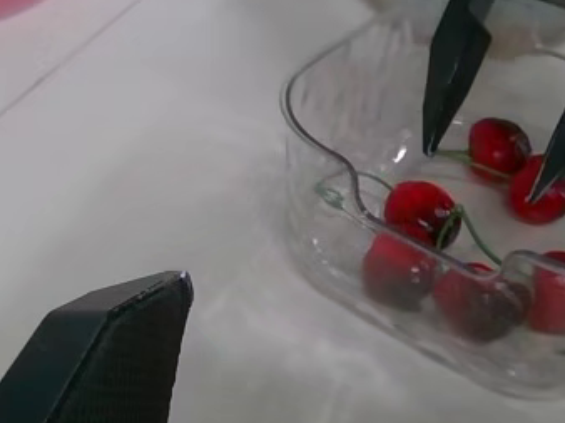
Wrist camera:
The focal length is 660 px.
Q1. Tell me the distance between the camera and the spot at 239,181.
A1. 31 centimeters

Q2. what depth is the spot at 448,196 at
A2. 28 centimeters

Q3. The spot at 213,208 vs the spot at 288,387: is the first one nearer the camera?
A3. nope

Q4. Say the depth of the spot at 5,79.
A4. 37 centimeters

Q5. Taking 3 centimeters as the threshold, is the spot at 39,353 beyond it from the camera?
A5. yep

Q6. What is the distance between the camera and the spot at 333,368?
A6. 24 centimeters

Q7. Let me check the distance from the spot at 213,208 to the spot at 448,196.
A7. 10 centimeters

